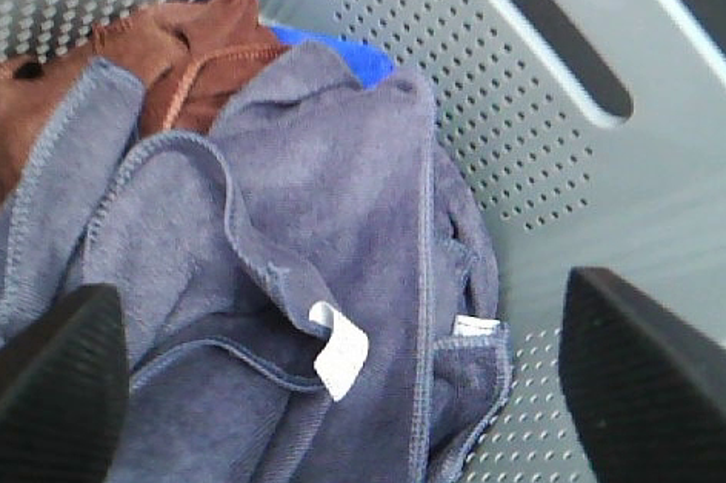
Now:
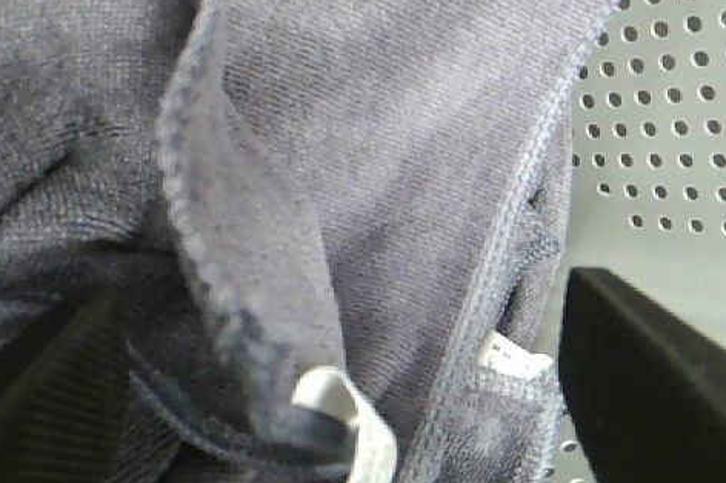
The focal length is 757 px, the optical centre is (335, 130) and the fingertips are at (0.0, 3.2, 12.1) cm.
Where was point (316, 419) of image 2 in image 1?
[323, 329]
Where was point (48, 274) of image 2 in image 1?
[199, 328]
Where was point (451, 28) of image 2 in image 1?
[353, 159]
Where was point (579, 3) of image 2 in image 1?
[413, 124]
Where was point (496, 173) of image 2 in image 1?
[411, 222]
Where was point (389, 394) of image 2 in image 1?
[397, 360]
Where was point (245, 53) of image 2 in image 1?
[258, 205]
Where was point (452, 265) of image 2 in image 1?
[407, 279]
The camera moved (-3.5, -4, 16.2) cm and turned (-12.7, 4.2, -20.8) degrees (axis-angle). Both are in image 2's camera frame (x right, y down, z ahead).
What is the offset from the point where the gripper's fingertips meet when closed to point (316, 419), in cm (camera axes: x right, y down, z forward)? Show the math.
Same point in image 1: (323, 329)
Lens distortion: small
Corrected for the turn = (323, 329) rotated by (12.7, -4.2, 20.8) degrees = (231, 134)
Shift in y = 134 − 419 = -285 px
Pixels from centre = 134 − 130 = 4 px
Depth = (focal length × move down − pixels from centre × move ahead) ÷ shift = (757 × (-4) − 4 × 16.2) ÷ (-285) = (-3028 − 64.8) ÷ (-285) = -3092.8 ÷ (-285) = 10.9 cm
Right of the camera = (x − centre x) × depth ÷ focal length = (316 − 335) × 10.9 ÷ 757 = -0.3 cm
Down from the camera = (y − centre y) × depth ÷ focal length = (419 − 130) × 10.9 ÷ 757 = 4.2 cm
From the fingertips = (right, down, depth) − fingertips = (-0.3, 4.2, 10.9) − (0.0, 3.2, 12.1) = (-0.3, 1.0, -1.2) cm
Is that point where the fingertips would close? yes
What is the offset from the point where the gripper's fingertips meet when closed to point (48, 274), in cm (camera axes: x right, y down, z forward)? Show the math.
Same point in image 1: (199, 328)
Lens distortion: small
Corrected for the turn = (199, 328) rotated by (12.7, -4.2, 20.8) degrees = (114, 91)
Shift in y = 91 − 274 = -183 px
Pixels from centre = 91 − 130 = -39 px
Depth = (focal length × move down − pixels from centre × move ahead) ÷ shift = (757 × (-4) − (-39) × 16.2) ÷ (-183) = (-3028 − (-631.8)) ÷ (-183) = -2396.2 ÷ (-183) = 13.1 cm
Right of the camera = (x − centre x) × depth ÷ focal length = (48 − 335) × 13.1 ÷ 757 = -5.0 cm
Down from the camera = (y − centre y) × depth ÷ focal length = (274 − 130) × 13.1 ÷ 757 = 2.5 cm
From the fingertips = (right, down, depth) − fingertips = (-5.0, 2.5, 13.1) − (0.0, 3.2, 12.1) = (-5.0, -0.7, 1.0) cm
Is that point where the fingertips would close? maybe
